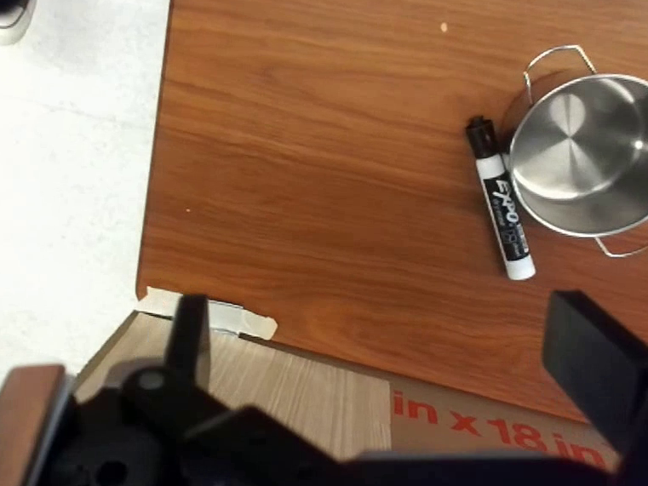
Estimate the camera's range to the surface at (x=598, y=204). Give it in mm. I'd say 442 millimetres.
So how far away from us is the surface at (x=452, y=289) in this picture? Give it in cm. Its depth is about 49.8 centimetres.
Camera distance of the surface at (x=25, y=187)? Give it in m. Roughly 1.466 metres.
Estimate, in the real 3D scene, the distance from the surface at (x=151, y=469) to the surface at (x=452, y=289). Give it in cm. About 41.4 centimetres.
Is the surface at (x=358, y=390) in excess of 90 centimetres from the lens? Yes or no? No.
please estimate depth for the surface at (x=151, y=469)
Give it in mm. I'd estimate 105 millimetres.
